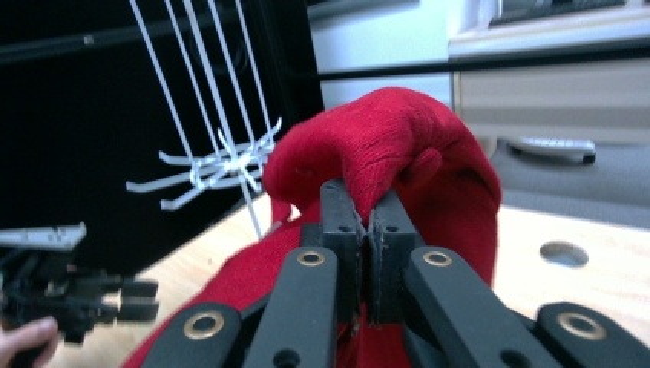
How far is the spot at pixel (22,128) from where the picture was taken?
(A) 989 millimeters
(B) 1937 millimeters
(A)
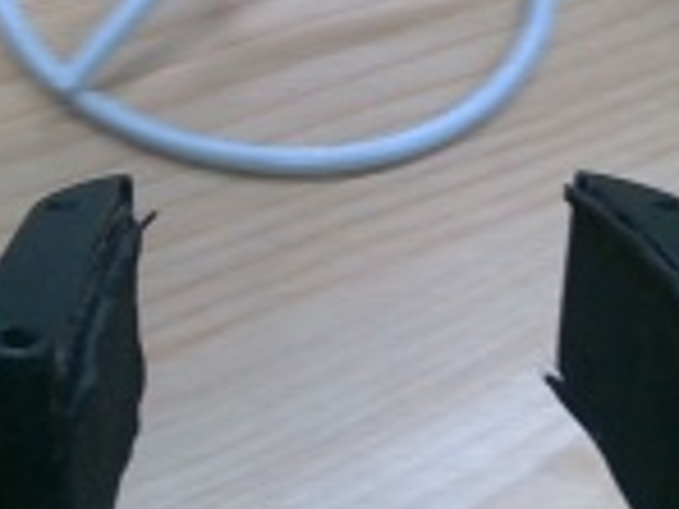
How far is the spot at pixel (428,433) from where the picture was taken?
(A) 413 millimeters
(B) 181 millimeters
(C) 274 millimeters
(B)
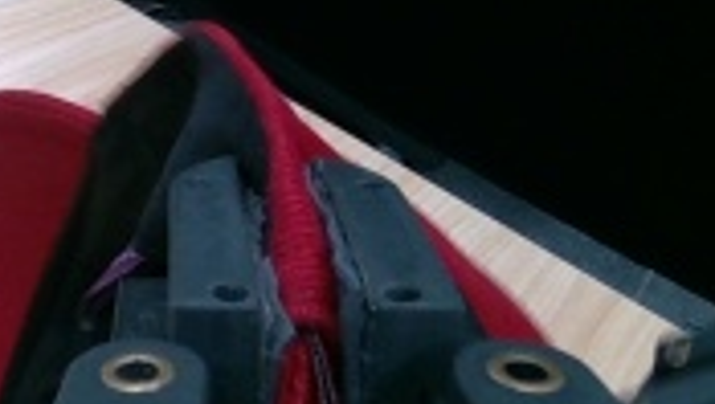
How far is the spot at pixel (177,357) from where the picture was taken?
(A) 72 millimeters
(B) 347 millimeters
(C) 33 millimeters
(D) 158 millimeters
(A)
